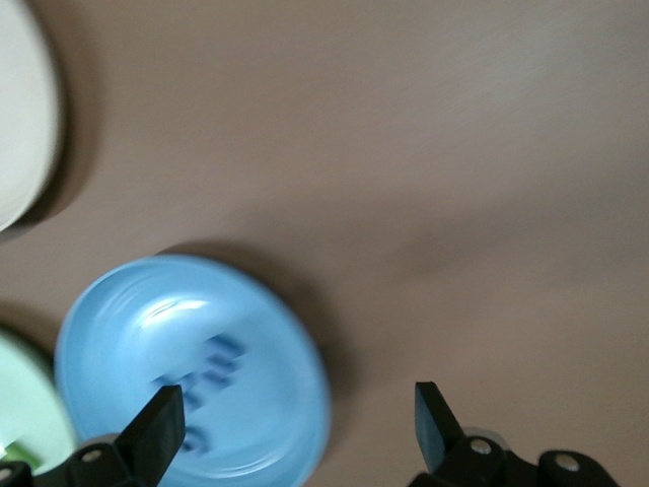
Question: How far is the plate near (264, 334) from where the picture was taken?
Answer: 10.5 in

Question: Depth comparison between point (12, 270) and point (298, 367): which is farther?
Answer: point (12, 270)

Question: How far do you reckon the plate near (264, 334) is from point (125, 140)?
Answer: 6.4 in

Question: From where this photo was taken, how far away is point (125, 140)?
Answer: 10.5 in

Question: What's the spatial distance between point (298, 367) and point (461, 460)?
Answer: 7.0 in

